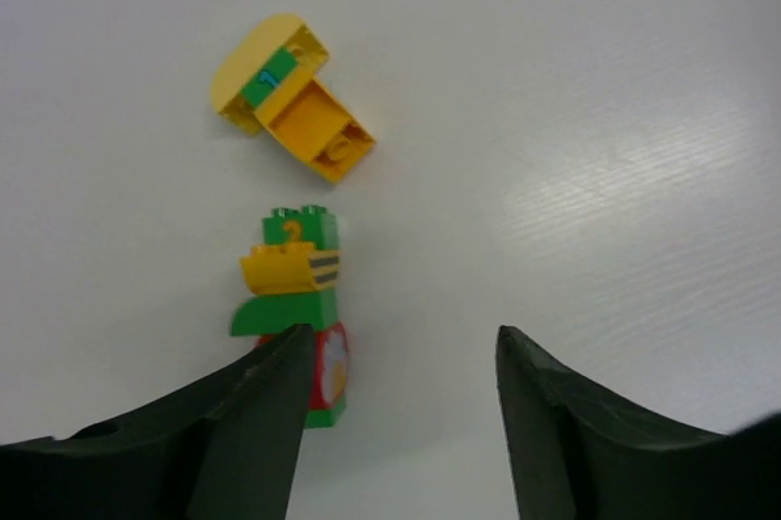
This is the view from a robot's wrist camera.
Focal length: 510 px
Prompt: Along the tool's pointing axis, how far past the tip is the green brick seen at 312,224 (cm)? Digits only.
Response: 10.3

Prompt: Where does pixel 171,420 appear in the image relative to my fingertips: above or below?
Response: below

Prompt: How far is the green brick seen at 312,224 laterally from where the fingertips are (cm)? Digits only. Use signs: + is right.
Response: -5.0

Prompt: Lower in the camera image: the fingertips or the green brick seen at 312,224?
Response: the fingertips

